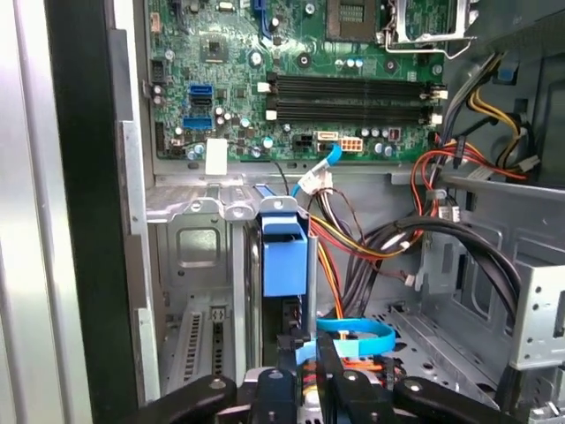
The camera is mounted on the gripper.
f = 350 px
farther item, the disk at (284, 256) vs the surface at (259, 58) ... the surface at (259, 58)
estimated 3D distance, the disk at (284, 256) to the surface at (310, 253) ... 1.8 cm
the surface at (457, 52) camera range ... 28.7 cm
